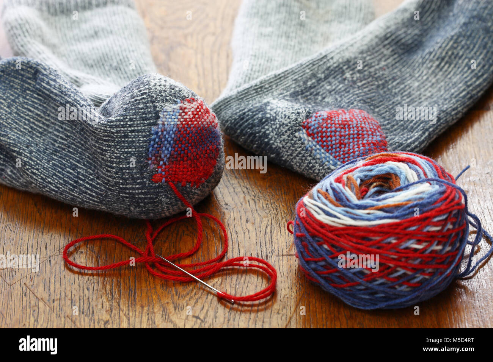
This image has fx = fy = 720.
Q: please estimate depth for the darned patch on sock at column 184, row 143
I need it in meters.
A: 0.381
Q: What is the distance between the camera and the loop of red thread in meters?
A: 0.383
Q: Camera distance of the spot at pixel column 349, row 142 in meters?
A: 0.414
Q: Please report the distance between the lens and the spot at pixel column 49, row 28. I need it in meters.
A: 0.512
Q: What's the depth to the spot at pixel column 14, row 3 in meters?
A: 0.509
